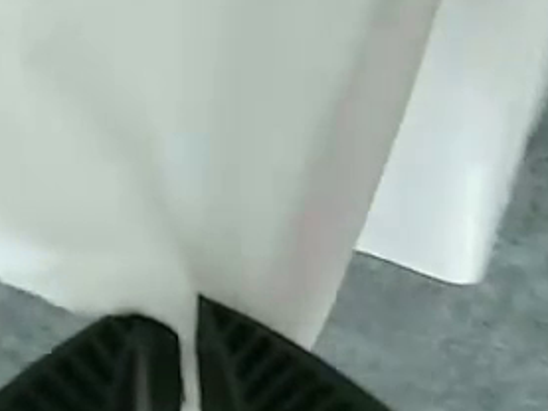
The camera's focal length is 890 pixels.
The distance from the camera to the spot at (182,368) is 125 millimetres.
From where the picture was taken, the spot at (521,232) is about 220 millimetres away.
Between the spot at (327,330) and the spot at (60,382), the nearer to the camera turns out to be the spot at (60,382).
